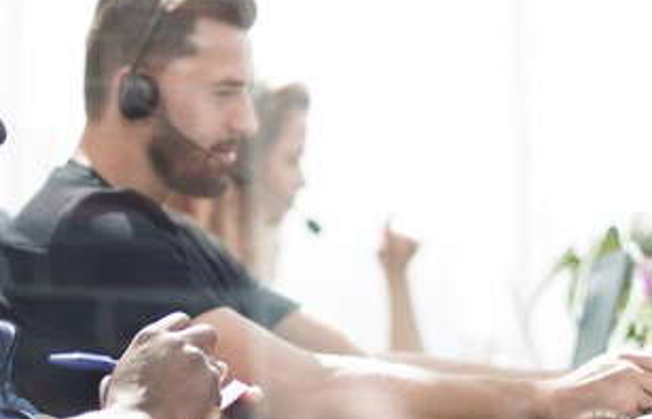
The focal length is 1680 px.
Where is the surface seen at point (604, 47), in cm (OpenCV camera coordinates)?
(30, -17, 181)

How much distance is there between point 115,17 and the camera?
68.4 inches

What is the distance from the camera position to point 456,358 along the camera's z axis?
178 centimetres

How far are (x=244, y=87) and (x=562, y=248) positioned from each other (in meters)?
0.38

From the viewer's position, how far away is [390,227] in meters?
1.74

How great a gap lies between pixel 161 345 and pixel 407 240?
34cm

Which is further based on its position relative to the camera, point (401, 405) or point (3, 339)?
point (401, 405)

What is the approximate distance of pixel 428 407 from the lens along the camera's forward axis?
1.84 meters

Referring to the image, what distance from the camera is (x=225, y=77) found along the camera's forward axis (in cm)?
185

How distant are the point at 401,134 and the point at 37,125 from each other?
1.23 ft

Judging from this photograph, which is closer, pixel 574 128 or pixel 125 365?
pixel 125 365

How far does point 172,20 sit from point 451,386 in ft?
1.61

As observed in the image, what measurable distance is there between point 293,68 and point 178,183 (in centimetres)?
18

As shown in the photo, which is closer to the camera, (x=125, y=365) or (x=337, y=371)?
(x=125, y=365)

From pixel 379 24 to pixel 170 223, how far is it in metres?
0.31

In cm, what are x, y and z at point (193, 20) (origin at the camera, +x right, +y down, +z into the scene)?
(-14, -20, 177)

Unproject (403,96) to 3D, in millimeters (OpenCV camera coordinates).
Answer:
(81, -118, 1749)

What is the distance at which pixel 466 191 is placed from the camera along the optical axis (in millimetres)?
1747

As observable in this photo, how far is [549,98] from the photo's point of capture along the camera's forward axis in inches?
69.9

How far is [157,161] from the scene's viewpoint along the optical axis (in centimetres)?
183

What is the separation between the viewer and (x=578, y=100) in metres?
1.79
